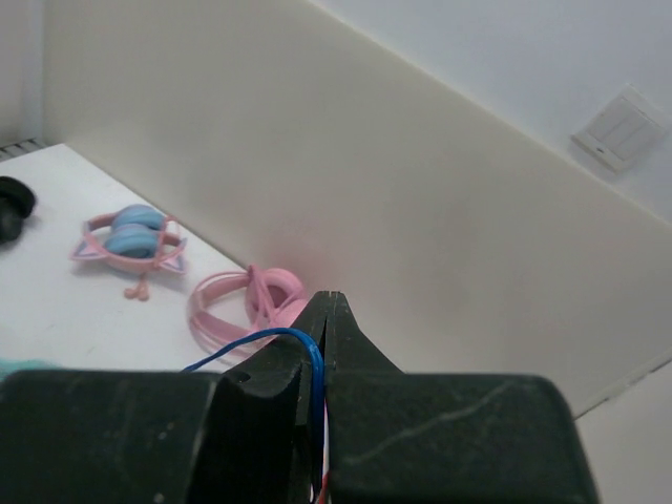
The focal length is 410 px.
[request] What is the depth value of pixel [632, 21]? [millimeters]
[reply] 479 mm
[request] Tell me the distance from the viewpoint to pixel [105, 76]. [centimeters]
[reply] 72.4 cm
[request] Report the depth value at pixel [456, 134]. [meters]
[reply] 0.588 m
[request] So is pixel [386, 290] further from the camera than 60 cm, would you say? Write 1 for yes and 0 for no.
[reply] 1
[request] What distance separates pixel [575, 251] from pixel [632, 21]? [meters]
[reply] 0.305 m
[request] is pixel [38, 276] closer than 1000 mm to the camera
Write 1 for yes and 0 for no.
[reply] 1
